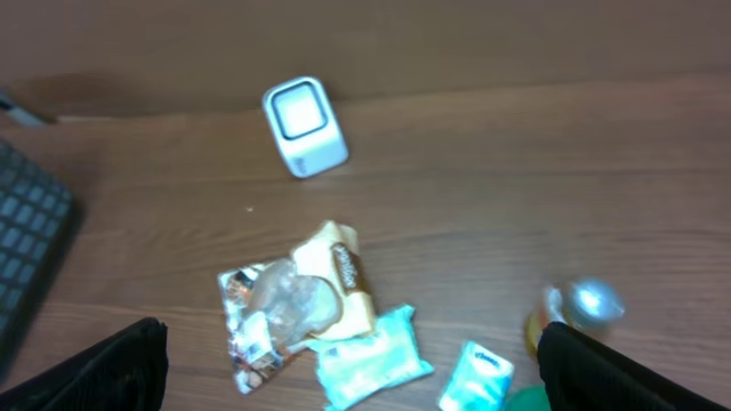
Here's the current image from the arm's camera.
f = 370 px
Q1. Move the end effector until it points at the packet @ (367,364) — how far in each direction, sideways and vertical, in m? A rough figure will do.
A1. Shift it 0.00 metres right and 0.26 metres down.

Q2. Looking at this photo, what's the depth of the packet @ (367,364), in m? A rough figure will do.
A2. 0.41 metres, roughly.

